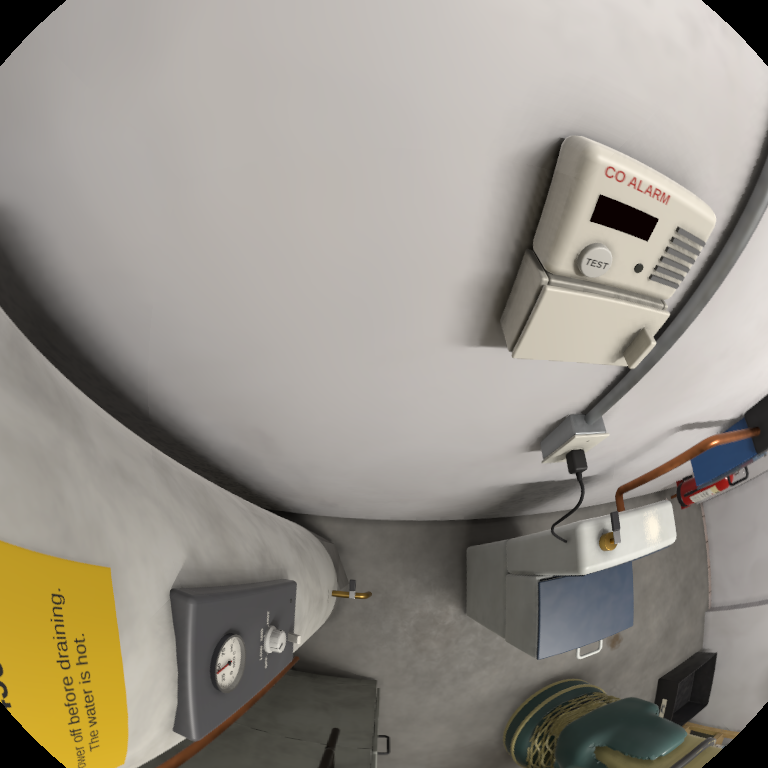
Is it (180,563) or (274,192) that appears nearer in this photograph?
(274,192)

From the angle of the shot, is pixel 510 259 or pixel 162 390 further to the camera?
pixel 162 390

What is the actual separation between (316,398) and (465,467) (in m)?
0.371

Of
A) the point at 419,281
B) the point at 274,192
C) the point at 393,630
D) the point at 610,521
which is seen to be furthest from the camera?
the point at 393,630

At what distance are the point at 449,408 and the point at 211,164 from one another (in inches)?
13.97

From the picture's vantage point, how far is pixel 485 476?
654 millimetres

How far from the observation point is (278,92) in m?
0.098

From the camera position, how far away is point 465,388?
336 millimetres

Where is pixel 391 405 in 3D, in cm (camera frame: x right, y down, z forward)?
(0.9, 2.7, 37.5)

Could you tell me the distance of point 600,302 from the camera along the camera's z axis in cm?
16.0

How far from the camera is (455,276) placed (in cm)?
20.8

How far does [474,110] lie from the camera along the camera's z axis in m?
0.107

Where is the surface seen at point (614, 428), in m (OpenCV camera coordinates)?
(0.419, 0.081, 0.431)

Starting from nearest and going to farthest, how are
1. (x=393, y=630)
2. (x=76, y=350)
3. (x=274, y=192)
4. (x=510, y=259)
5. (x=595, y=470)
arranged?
(x=274, y=192), (x=510, y=259), (x=76, y=350), (x=595, y=470), (x=393, y=630)

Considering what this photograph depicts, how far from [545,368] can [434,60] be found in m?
0.297

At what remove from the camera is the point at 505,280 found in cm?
20.6

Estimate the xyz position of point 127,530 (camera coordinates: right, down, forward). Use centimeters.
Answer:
(-20.7, 11.8, 15.9)

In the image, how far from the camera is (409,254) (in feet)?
0.637

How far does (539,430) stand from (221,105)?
0.529m

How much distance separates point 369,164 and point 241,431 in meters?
0.467

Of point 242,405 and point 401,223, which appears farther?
point 242,405

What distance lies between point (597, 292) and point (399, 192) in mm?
146

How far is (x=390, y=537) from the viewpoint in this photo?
4.299ft
